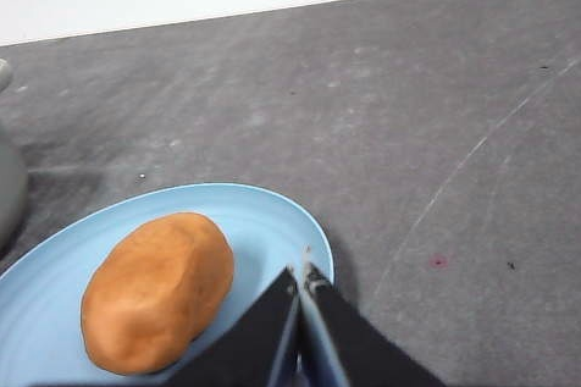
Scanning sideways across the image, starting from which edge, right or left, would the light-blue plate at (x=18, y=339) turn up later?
Right
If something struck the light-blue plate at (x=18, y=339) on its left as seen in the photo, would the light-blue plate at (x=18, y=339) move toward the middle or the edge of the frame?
The middle
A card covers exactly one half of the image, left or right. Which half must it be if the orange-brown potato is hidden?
Left
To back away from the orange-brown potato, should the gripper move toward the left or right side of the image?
Right
